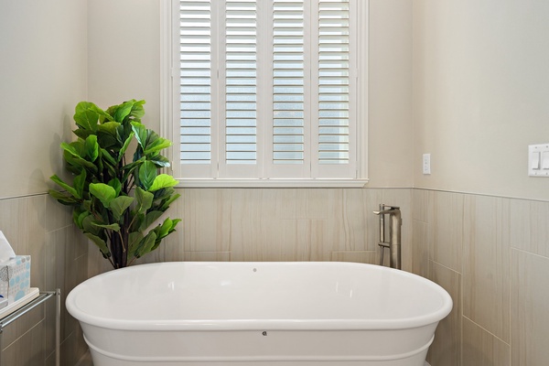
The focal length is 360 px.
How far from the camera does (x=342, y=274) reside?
2.01 meters

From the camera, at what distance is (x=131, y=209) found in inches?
85.7

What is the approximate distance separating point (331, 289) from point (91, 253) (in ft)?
4.80

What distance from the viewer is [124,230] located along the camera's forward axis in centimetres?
198

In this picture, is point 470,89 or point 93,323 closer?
point 93,323

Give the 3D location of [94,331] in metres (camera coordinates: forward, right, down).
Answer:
(1.29, -0.64, 0.53)

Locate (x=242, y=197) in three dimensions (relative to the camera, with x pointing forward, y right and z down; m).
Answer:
(2.23, -0.20, 0.09)

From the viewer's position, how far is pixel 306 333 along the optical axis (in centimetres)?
125

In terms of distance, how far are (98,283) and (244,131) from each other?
1.15 metres

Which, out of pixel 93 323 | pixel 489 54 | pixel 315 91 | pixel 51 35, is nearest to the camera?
pixel 93 323

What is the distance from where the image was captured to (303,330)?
1235 mm

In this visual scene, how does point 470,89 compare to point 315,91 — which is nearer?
point 470,89

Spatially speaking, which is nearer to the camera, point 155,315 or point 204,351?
point 204,351

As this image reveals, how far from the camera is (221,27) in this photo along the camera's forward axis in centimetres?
221

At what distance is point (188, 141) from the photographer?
2.21 m

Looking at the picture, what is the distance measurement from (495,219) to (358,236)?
865mm

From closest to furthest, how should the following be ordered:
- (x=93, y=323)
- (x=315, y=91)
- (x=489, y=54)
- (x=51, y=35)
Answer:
(x=93, y=323)
(x=489, y=54)
(x=51, y=35)
(x=315, y=91)

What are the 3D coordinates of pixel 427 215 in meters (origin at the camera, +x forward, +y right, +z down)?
(2.09, 0.89, 0.19)

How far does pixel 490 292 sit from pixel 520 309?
0.56 ft

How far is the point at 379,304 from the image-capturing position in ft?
6.21

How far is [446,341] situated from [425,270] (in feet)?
1.28

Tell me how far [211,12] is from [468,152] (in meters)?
1.66

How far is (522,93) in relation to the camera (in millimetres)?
1344
